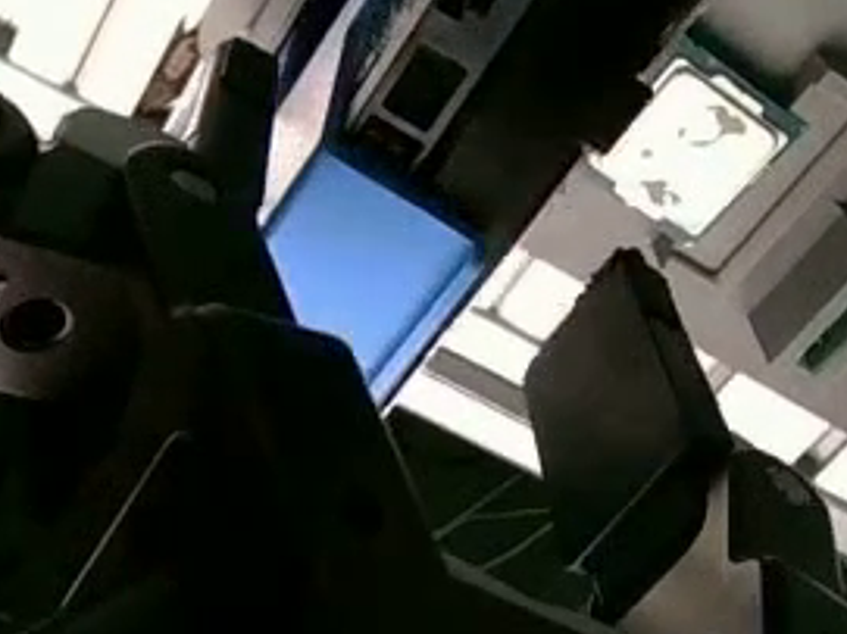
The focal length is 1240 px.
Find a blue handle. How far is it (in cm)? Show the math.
Location: (360, 248)
Opposite edges: (275, 207), (441, 329)
Size in pixels = √((441 − 275)² + (329 − 207)²) = 206 px
Physical size ≈ 2.2 cm
Depth = focal length × physical size / size in pixels = 1240 × 2.2 / 206 = 13.2 cm
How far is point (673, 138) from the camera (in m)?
0.267
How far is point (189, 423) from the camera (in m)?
0.092
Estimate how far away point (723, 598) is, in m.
0.102
